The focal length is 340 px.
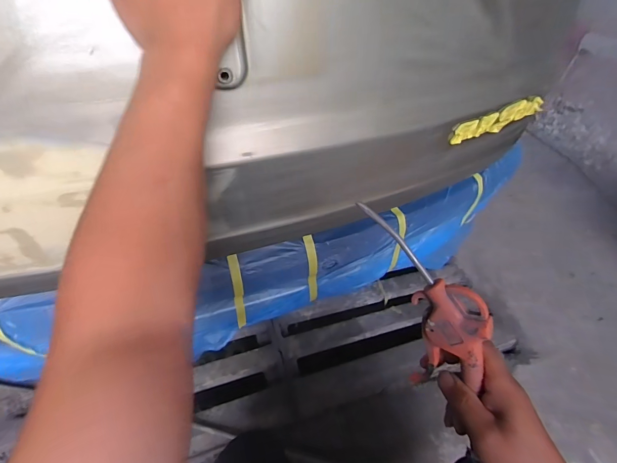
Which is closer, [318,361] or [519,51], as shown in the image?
[519,51]

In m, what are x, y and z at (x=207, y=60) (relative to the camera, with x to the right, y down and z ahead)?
(-0.078, -0.131, 0.262)

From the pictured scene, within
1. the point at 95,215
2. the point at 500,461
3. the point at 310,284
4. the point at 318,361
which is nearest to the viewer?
the point at 95,215

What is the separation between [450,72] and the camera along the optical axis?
42.8 cm

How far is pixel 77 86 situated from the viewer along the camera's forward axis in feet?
0.985

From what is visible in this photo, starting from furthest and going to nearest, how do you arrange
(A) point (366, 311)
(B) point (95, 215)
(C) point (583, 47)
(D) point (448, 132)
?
(C) point (583, 47)
(A) point (366, 311)
(D) point (448, 132)
(B) point (95, 215)

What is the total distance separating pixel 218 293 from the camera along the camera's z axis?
526 millimetres

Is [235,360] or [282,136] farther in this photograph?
[235,360]

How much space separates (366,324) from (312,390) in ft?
0.965

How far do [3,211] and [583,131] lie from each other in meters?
2.565

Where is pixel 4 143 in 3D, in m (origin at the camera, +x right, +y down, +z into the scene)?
(-0.272, -0.078, 0.305)

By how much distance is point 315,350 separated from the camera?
1.133m

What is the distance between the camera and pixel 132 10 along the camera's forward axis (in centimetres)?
26.0

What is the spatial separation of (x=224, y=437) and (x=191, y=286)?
84.2 centimetres

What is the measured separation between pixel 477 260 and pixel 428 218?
35.91 inches

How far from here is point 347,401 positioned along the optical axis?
3.276ft

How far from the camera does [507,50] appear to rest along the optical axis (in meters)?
0.454

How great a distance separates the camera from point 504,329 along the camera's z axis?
126.7cm

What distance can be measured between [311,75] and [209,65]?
0.407 feet

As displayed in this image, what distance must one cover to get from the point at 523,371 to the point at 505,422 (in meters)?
1.061

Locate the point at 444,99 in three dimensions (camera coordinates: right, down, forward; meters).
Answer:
(0.178, -0.173, 0.447)

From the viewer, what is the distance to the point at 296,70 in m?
0.347
